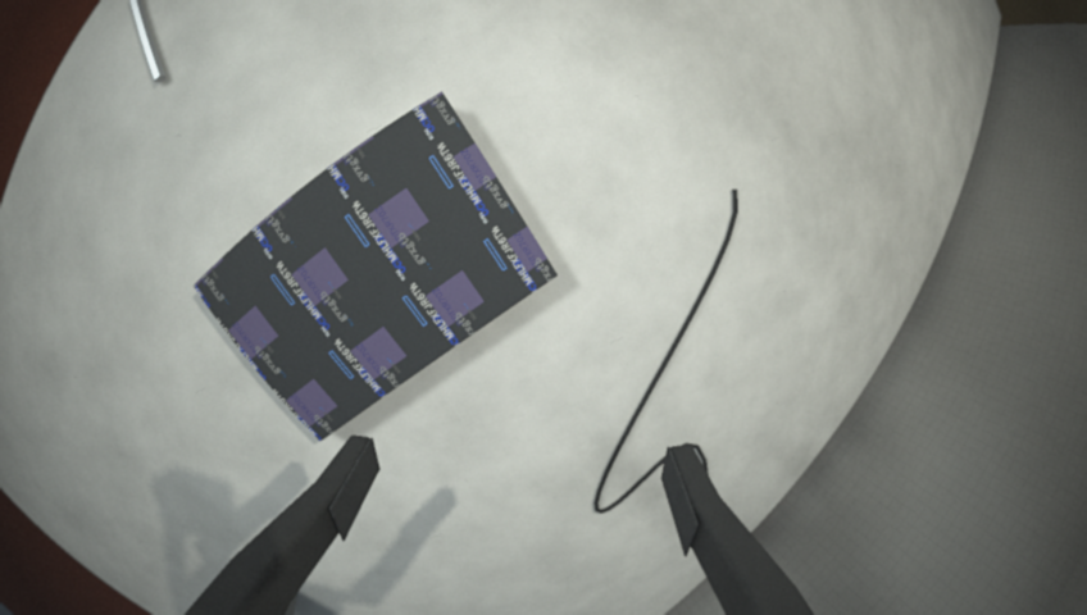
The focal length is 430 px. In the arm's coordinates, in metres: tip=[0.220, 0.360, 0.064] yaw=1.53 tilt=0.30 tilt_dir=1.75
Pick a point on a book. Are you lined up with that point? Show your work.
Book: at (376, 268)
Where the gripper would land: (470, 339)
Gap right in the image ≈ -0.053 m
Gap up in the image ≈ 0.050 m
Image right, in the arm's axes = (cos(yaw), sin(yaw)) = (cos(1.53), sin(1.53)) = (0.041, 0.999)
Image up, in the arm's axes = (-sin(yaw), cos(yaw)) = (-0.999, 0.041)
Move = gap right × image right + gap up × image up = -0.053 × (0.041, 0.999) + 0.050 × (-0.999, 0.041) = (-0.052, -0.051) m
Target = tip + move = (0.220, 0.360) + (-0.052, -0.051) = (0.168, 0.309) m
Distance to move = √((-0.052)² + (-0.051)²) = 0.073 m
Lined up (within 0.02 m)? 0.073 ≥ 0.02, so no
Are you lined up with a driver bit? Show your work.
Driver bit: at (148, 41)
Where the gripper would land: (470, 339)
Gap right in the image ≈ -0.210 m
Gap up in the image ≈ 0.204 m
Image right, in the arm's axes = (cos(yaw), sin(yaw)) = (cos(1.53), sin(1.53)) = (0.041, 0.999)
Image up, in the arm's axes = (-sin(yaw), cos(yaw)) = (-0.999, 0.041)
Move = gap right × image right + gap up × image up = -0.210 × (0.041, 0.999) + 0.204 × (-0.999, 0.041) = (-0.212, -0.201) m
Target = tip + move = (0.220, 0.360) + (-0.212, -0.201) = (0.008, 0.159) m
Distance to move = √((-0.212)² + (-0.201)²) = 0.292 m
Lined up (within 0.02 m)? 0.292 ≥ 0.02, so no
